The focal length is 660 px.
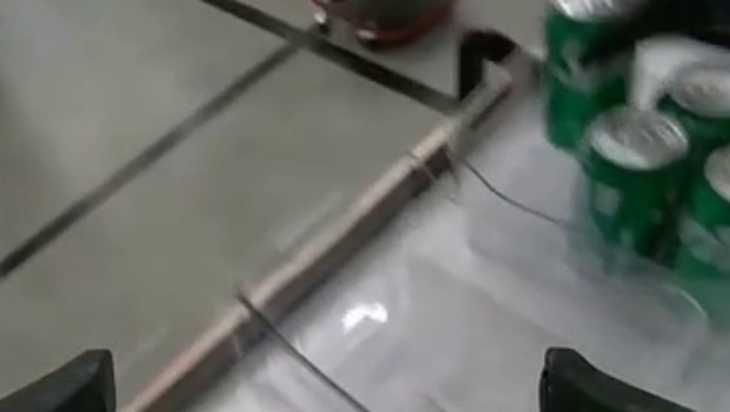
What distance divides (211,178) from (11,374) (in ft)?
2.602

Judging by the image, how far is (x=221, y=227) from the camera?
1.835 meters

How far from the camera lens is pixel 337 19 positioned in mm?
2418

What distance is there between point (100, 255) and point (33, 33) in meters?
1.383

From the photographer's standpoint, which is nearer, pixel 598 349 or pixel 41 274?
pixel 598 349

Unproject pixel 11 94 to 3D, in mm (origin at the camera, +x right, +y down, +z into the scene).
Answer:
(-1361, -436, 2424)

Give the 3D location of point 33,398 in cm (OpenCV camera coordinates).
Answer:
(-4.2, 2.5, 7.8)

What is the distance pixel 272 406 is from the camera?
1.633 ft

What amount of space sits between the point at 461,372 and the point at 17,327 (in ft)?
5.178

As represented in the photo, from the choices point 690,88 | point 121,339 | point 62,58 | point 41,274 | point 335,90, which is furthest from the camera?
point 62,58

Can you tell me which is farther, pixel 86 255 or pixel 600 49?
pixel 86 255

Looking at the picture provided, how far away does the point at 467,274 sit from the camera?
560mm

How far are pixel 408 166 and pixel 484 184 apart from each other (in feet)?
0.227

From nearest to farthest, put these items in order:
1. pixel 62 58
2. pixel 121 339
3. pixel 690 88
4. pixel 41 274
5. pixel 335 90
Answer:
1. pixel 690 88
2. pixel 121 339
3. pixel 41 274
4. pixel 335 90
5. pixel 62 58

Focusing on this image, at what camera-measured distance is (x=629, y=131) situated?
18.25 inches

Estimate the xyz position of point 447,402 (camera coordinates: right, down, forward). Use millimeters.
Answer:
(60, 145, 487)

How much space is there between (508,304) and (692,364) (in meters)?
0.129

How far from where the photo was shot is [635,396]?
0.090 metres

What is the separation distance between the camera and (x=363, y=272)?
0.573 meters

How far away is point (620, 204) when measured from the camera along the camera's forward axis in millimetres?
464

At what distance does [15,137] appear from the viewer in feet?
7.376

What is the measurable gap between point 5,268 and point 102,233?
317mm

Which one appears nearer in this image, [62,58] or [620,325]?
[620,325]
